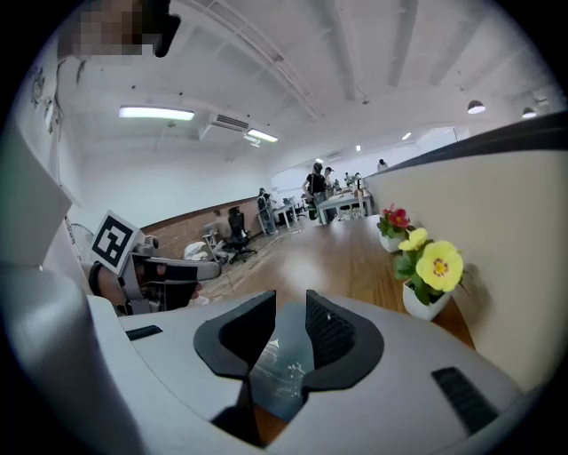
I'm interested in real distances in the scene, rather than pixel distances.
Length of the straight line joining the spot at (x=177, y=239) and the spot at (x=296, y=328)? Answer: 3.42 meters
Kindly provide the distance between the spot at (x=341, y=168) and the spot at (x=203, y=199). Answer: 5.21 meters
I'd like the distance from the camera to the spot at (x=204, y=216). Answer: 3.06 meters
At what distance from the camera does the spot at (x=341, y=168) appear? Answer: 5.24 meters
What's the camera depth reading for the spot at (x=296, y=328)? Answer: 0.22 meters
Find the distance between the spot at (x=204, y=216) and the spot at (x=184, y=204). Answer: 0.59 meters
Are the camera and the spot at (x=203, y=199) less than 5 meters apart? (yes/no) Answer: Yes
